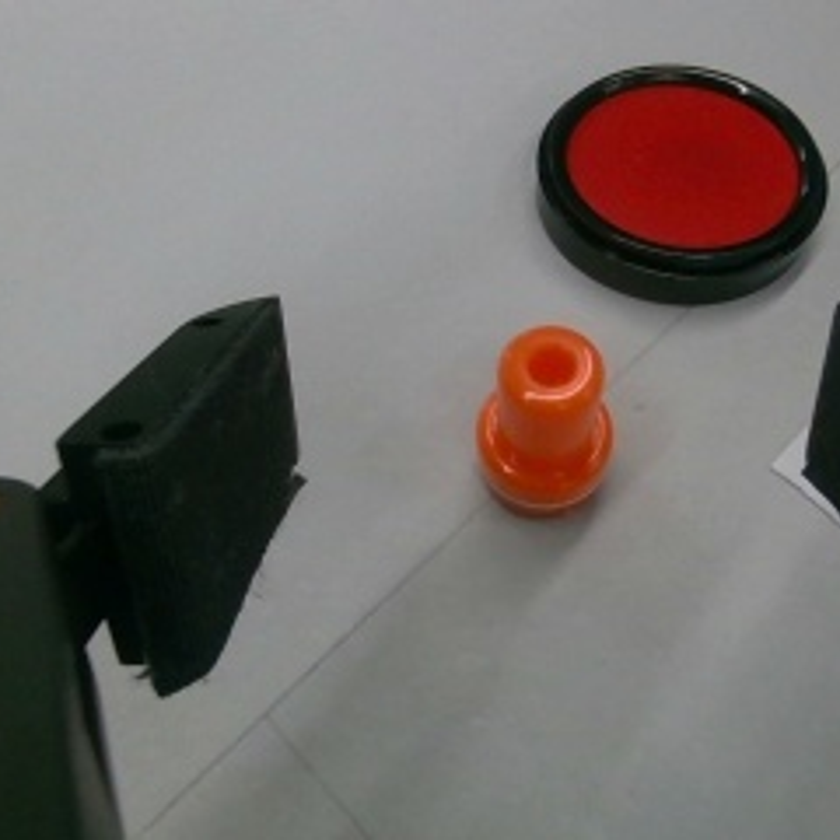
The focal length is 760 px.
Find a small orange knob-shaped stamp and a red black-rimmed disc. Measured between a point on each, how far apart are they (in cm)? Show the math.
Small orange knob-shaped stamp: at (544, 418), depth ≈ 12.6 cm
Red black-rimmed disc: at (680, 166), depth ≈ 17.9 cm
Offset in the image plane ≈ 6.9 cm
Depth offset = 17.9 − 12.6 = 5.3 cm
Straight-line distance = √(offset in the image plane² + depth offset²) = √(6.9² + 5.3²) = 8.7 cm
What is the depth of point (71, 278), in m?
0.176
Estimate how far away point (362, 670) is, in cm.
13.5
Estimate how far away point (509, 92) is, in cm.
20.8
